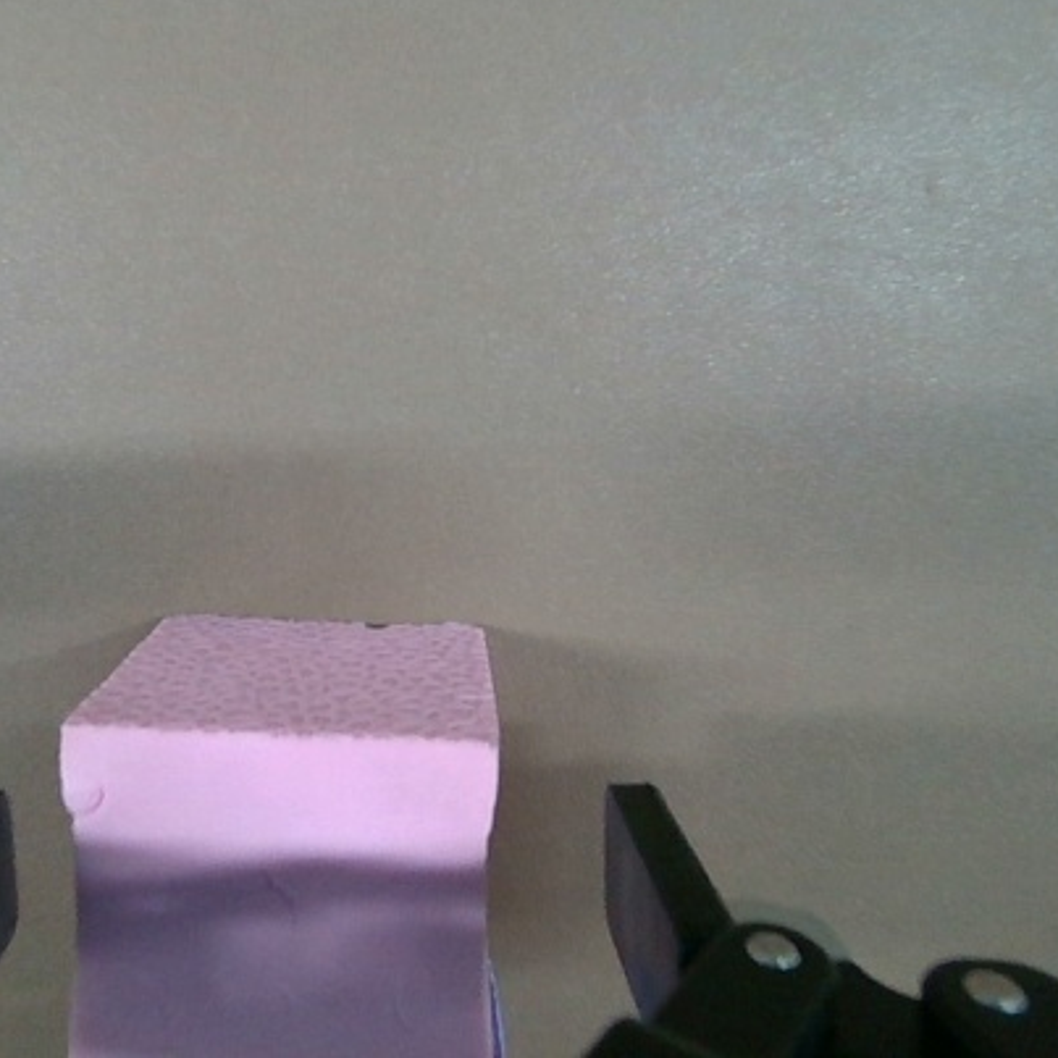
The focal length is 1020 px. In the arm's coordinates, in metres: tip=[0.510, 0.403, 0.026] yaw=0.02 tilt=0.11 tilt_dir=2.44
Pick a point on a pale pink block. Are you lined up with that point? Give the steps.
Pale pink block: pixel (282, 741)
Spot straight below the gripper: (312, 801)
Gap right in the image ≈ 0.001 m
Gap up in the image ≈ 0.024 m
Image right, in the arm's axes = (cos(yaw), sin(yaw)) = (cos(0.02), sin(0.02)) = (1.000, 0.020)
Image up, in the arm's axes = (-sin(yaw), cos(yaw)) = (-0.020, 1.000)
Move = gap right × image right + gap up × image up = 0.001 × (1.000, 0.020) + 0.024 × (-0.020, 1.000) = (0.001, 0.024) m
Target = tip + move = (0.510, 0.403) + (0.001, 0.024) = (0.511, 0.427) m
Distance to move = √(0.001² + 0.024²) = 0.024 m
Lined up (within 0.02 m)? 0.024 ≥ 0.02, so no
